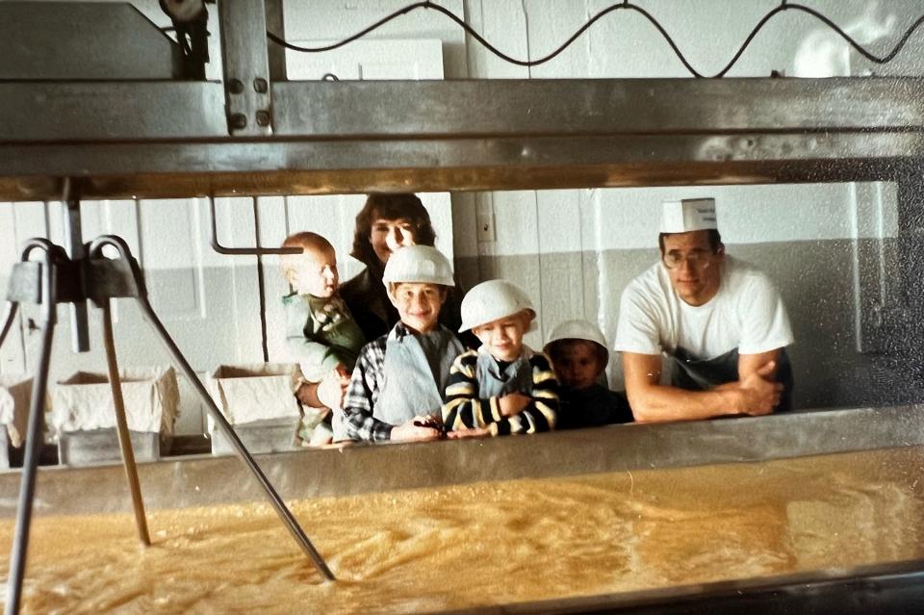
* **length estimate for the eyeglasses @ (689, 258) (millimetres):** 149
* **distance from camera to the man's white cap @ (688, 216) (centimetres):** 365.0
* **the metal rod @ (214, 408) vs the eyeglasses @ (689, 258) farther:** eyeglasses
